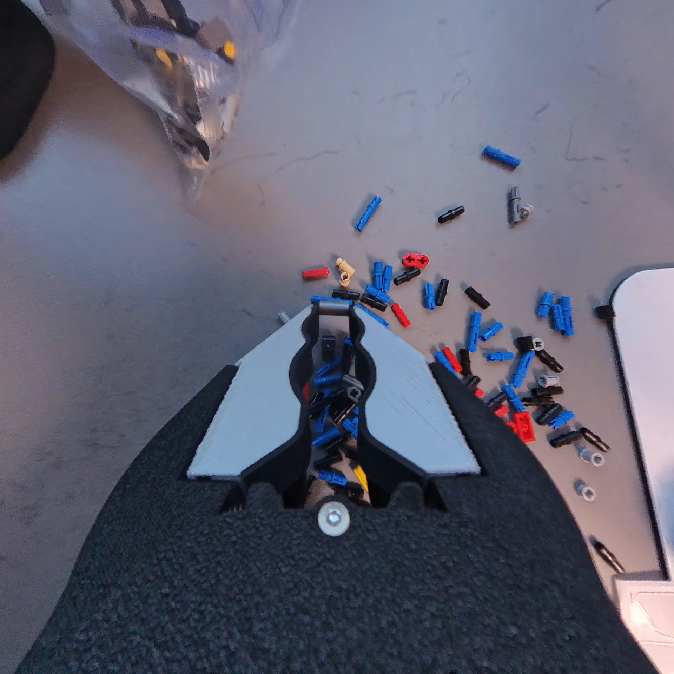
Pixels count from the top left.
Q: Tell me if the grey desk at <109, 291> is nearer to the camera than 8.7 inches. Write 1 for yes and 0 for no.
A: 1
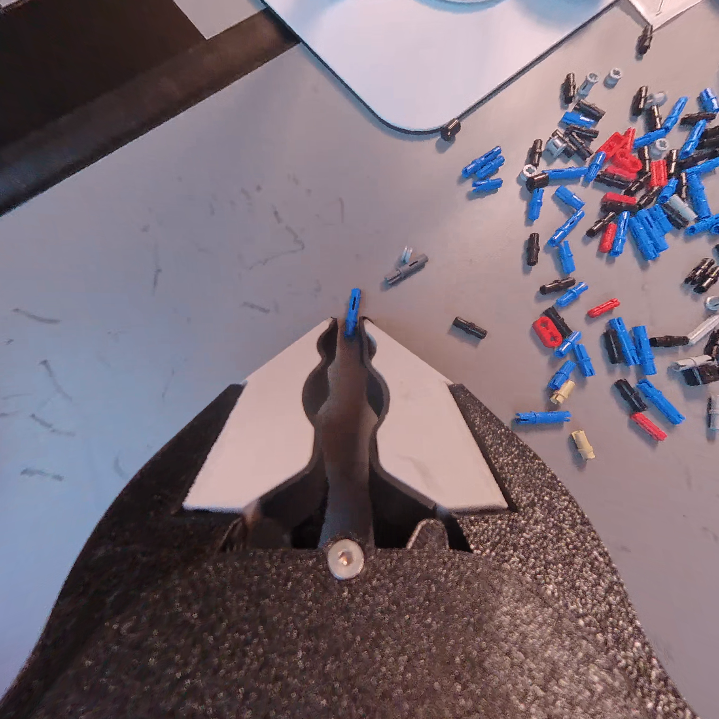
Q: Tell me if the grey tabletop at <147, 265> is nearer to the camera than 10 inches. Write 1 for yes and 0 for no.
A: 1
